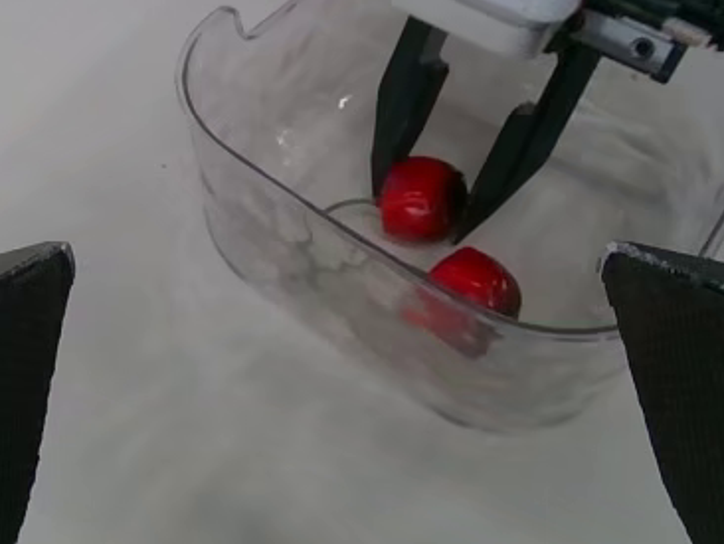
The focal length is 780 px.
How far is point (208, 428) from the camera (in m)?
0.226
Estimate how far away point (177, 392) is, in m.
0.232
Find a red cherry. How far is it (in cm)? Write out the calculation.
Pixel: (420, 200)
Edge pixels: (380, 199), (463, 199)
Span in the image = 463 - 380 = 83 px
Physical span ≈ 2.8 cm
Distance = focal length * physical span / span in the image = 780 * 2.8 / 83 = 26.3 cm
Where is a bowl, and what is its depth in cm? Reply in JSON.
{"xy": [653, 165], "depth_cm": 28.8}
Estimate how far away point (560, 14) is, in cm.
14.9
